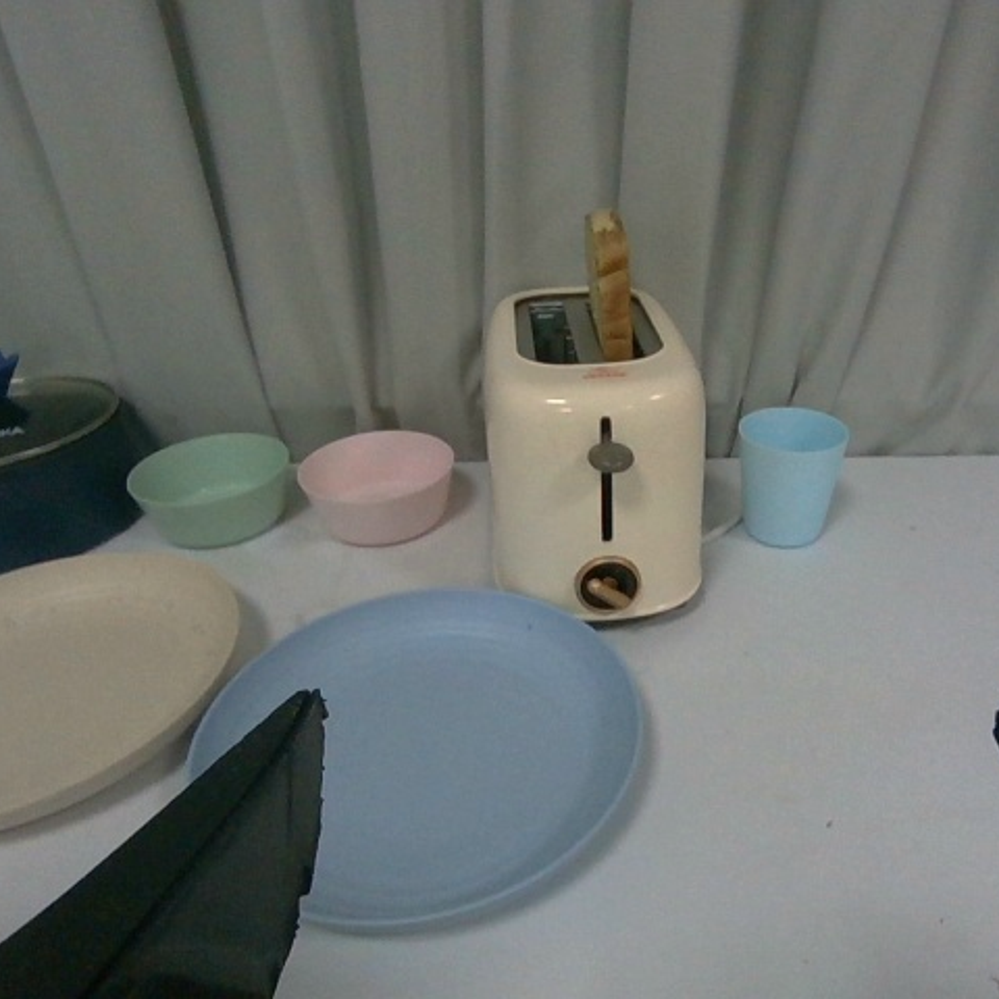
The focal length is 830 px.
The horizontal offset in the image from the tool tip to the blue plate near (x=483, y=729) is 5.0 cm to the left.
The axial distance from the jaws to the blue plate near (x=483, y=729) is 24.8 cm.
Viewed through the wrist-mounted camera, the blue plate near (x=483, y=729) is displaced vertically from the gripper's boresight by 25.4 cm down.
